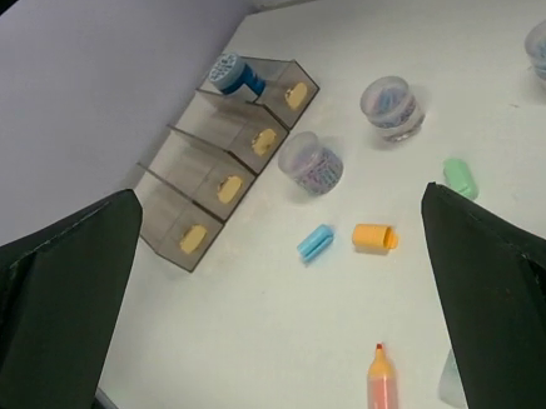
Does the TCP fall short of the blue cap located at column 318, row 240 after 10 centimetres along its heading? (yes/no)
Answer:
Yes
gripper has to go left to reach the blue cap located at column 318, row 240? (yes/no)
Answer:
No
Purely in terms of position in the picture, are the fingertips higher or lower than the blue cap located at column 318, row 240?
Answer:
Higher
